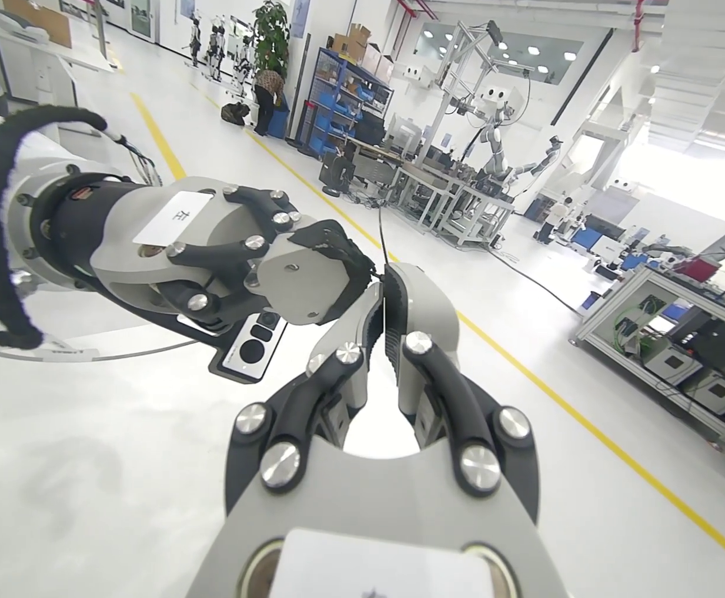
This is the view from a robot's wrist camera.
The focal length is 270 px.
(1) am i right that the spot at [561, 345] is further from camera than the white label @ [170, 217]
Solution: Yes.
